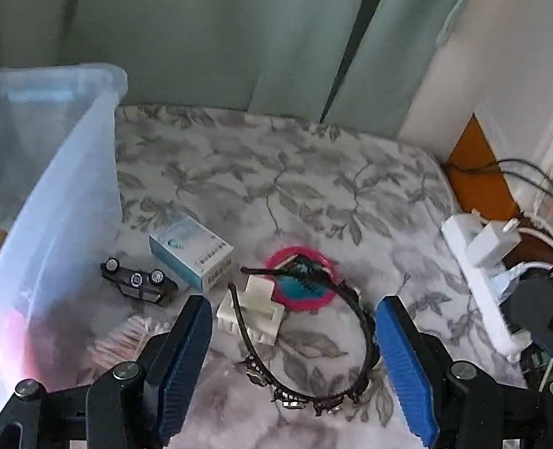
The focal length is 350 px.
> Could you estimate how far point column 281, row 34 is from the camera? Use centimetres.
38.9 centimetres
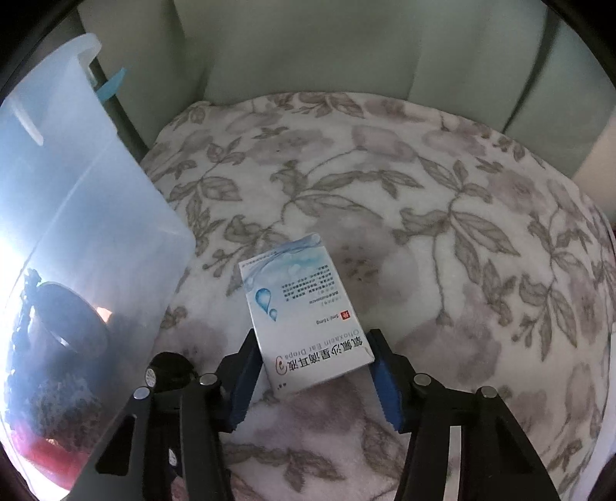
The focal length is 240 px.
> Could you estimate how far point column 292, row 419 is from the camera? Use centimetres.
10.8 centimetres
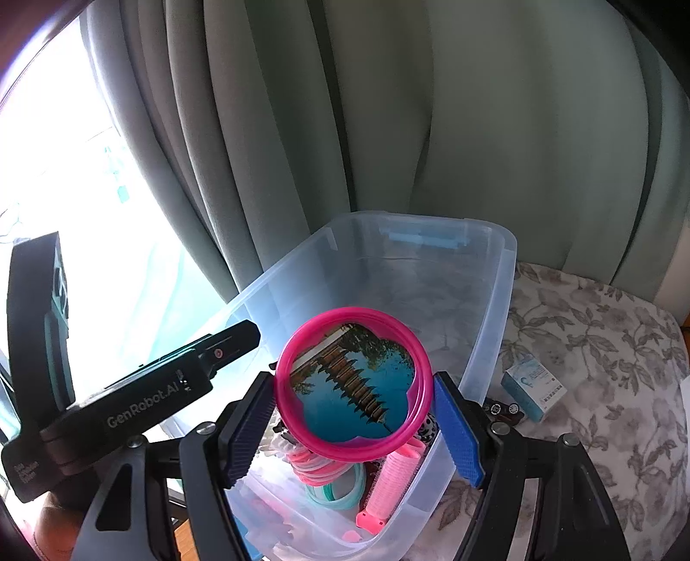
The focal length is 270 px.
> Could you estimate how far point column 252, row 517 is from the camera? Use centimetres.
20.1 centimetres
